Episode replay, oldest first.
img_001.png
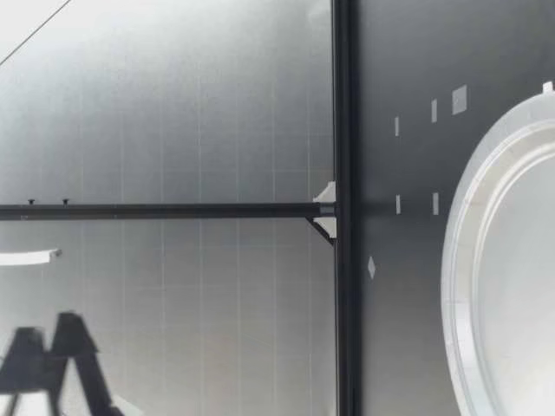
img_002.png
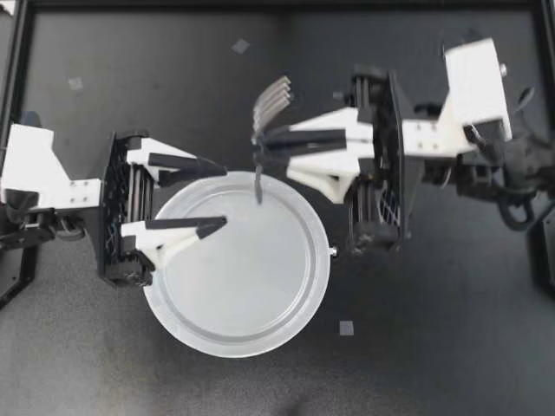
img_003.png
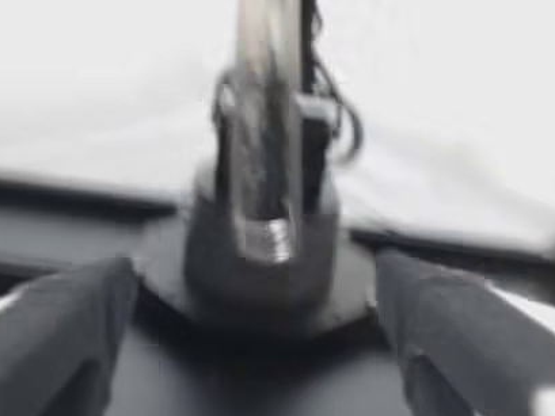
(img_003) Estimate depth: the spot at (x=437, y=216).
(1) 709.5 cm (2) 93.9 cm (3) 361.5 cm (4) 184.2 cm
2
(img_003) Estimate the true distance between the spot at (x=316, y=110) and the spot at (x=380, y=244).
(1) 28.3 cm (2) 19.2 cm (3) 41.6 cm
1
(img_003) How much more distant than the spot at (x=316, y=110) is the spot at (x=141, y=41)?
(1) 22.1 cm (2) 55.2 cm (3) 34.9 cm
3
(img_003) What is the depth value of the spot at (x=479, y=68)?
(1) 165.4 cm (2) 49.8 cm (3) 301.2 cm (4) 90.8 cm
4
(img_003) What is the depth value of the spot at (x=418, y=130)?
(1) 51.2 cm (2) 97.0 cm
2
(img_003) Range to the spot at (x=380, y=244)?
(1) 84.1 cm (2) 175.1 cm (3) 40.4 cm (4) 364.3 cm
1
